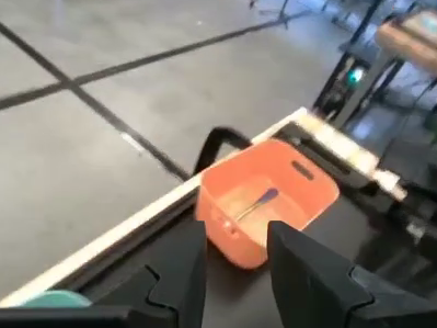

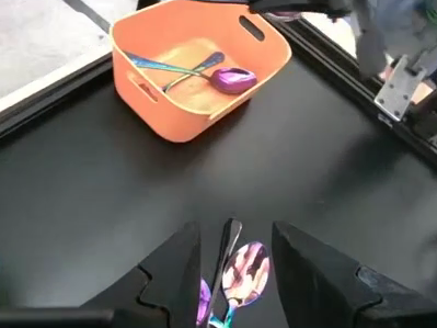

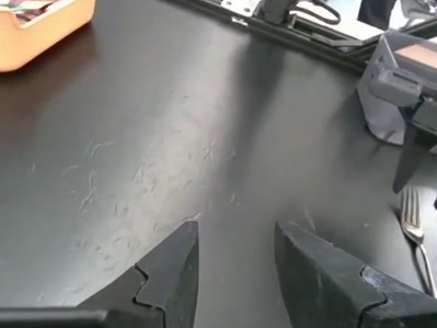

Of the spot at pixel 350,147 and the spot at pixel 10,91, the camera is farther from the spot at pixel 350,147.
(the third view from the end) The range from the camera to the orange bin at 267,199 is 0.59 m.
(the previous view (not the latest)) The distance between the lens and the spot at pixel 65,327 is 0.03 m.
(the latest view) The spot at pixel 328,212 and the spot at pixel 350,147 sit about 0.11 m from each other.
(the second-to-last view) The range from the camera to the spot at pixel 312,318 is 0.08 m.
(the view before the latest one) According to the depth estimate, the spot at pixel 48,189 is 0.34 m from the camera.
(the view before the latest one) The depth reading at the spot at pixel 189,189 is 0.39 m.
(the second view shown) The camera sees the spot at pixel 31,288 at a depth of 0.29 m.
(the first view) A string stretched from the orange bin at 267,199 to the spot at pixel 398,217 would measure 0.26 m.
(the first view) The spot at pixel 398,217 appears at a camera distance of 0.65 m.
